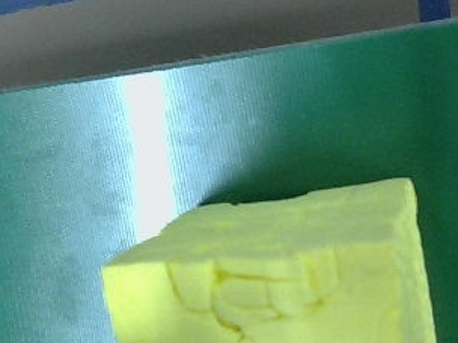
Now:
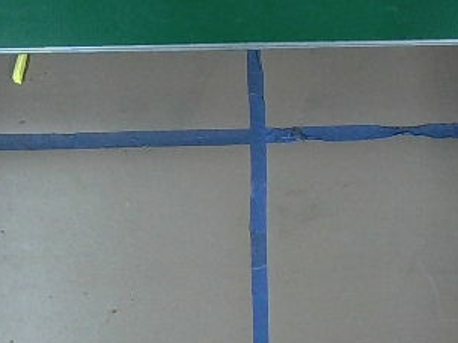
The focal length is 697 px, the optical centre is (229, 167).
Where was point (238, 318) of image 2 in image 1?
out of view
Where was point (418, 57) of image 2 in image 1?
out of view
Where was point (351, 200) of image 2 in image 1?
out of view
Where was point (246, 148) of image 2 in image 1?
out of view
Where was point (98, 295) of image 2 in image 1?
out of view
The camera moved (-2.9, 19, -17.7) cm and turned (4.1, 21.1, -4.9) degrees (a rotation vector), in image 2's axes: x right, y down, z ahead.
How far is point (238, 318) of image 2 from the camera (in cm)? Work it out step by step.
In image 1: out of view, so can't triangulate
Estimated depth ≈ 45.4 cm
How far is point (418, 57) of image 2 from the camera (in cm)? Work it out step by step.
In image 1: out of view, so can't triangulate
Estimated depth ≈ 44.5 cm
